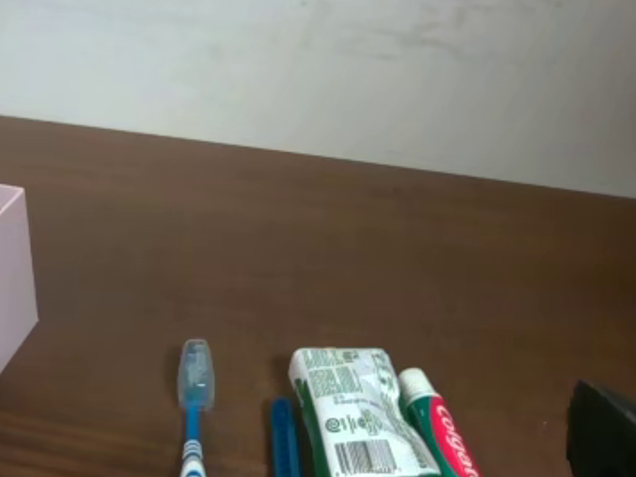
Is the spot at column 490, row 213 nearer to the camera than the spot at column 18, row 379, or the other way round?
spot at column 18, row 379

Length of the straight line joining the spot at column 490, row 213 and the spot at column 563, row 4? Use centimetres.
20.1

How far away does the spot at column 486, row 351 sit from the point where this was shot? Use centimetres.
39.6

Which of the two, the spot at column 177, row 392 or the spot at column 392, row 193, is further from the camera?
spot at column 392, row 193

